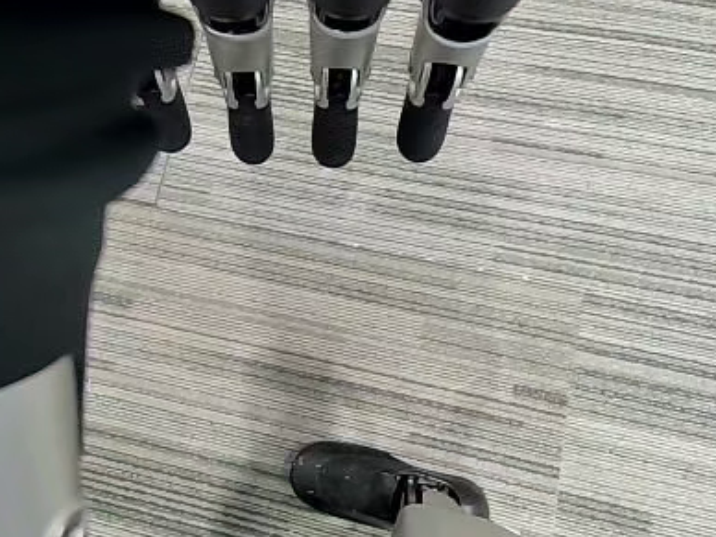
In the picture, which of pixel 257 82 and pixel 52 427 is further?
pixel 257 82

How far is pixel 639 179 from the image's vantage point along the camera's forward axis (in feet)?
2.18

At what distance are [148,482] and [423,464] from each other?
0.29 metres

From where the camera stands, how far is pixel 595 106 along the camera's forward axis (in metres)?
0.68

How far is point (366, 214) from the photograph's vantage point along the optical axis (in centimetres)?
65.6

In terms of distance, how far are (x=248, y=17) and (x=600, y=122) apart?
629 millimetres

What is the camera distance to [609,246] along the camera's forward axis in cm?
65.0

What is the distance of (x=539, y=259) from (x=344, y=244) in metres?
0.21

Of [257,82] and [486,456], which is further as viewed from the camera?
[486,456]

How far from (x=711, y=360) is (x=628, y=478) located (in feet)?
0.48

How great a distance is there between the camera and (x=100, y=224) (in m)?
0.06

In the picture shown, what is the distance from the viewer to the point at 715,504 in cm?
59.4

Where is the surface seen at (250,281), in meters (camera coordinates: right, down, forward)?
(-0.121, 0.014, 0.640)

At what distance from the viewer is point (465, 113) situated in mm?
681

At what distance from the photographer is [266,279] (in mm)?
641

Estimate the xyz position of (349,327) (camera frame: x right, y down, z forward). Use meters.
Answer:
(-0.010, 0.064, 0.630)

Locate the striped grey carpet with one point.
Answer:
[624,281]

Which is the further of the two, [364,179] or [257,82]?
[364,179]
